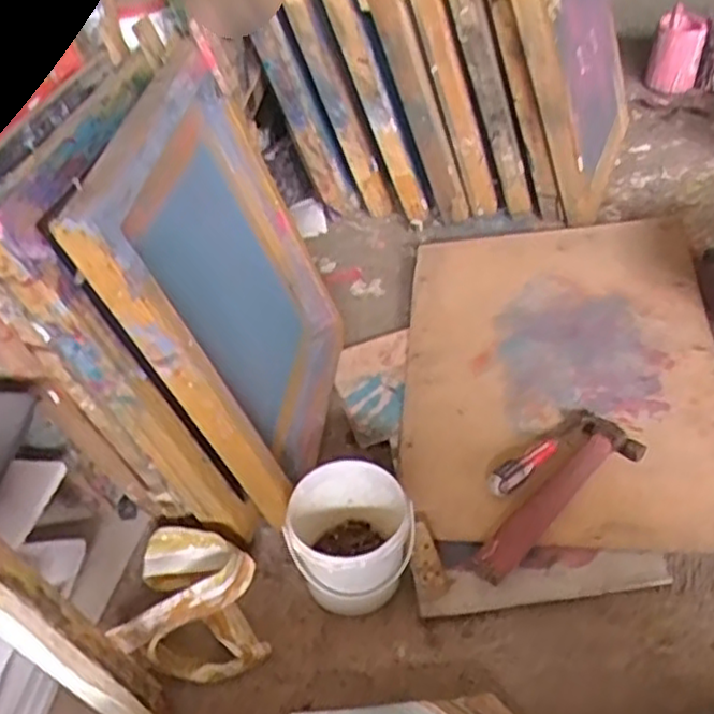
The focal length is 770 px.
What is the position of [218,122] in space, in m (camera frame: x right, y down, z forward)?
(-0.154, -0.261, 0.854)

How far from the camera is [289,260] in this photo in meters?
0.990

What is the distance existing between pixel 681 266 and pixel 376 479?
0.626 m

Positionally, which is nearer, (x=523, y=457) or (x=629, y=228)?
(x=523, y=457)

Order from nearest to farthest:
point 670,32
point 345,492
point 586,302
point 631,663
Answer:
point 631,663, point 345,492, point 586,302, point 670,32

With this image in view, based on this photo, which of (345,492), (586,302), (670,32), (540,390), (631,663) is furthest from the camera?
(670,32)

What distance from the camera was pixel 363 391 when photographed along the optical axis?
101.3 centimetres

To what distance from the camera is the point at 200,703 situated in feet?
2.473

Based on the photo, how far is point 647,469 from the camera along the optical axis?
87.5cm

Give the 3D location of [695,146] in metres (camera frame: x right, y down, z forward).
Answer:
(0.594, -0.370, 1.335)

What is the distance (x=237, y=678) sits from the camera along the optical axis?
769mm

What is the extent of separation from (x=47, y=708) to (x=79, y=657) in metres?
0.189

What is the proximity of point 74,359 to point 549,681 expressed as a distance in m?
0.552

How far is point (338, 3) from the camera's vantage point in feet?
3.411

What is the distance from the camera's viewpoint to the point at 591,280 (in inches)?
42.98

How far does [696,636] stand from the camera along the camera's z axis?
76.4 cm

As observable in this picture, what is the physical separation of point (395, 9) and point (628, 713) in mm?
892

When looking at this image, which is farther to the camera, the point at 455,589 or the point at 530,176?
the point at 530,176

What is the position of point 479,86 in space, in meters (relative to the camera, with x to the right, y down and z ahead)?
(0.178, -0.393, 1.106)

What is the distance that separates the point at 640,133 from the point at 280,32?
0.724m

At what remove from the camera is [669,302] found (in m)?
1.072

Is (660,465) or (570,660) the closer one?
(570,660)

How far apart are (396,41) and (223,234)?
40.2cm
